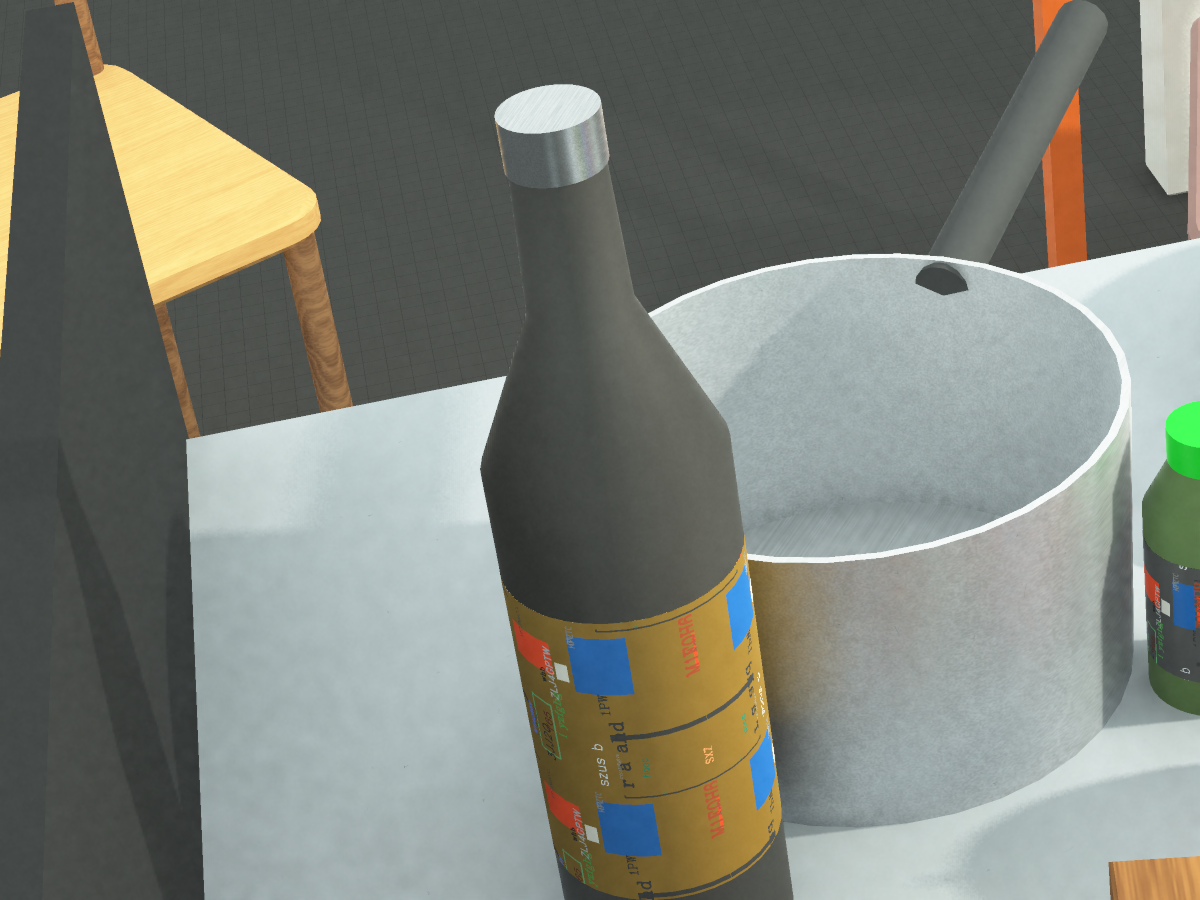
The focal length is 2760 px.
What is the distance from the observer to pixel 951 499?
3.600ft

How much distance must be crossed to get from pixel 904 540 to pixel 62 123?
36.1 cm

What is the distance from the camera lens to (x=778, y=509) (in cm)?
110.5

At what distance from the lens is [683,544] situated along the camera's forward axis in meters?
0.81

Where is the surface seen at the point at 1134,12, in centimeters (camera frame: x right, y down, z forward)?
(64.9, -53.1, 335.5)

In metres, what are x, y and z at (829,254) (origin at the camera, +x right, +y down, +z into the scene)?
(0.246, -0.210, 2.963)

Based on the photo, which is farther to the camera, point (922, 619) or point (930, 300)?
point (930, 300)

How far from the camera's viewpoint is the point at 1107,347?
0.98m

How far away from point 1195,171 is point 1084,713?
116.5 centimetres

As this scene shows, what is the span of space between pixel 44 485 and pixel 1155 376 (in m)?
0.53

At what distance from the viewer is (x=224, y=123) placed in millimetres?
3455

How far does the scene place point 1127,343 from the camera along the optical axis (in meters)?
1.19

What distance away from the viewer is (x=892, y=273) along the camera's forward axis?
105.1 centimetres

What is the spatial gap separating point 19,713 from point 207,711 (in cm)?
33.8

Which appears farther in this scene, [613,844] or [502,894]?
[502,894]

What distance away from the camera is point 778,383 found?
107.7 centimetres
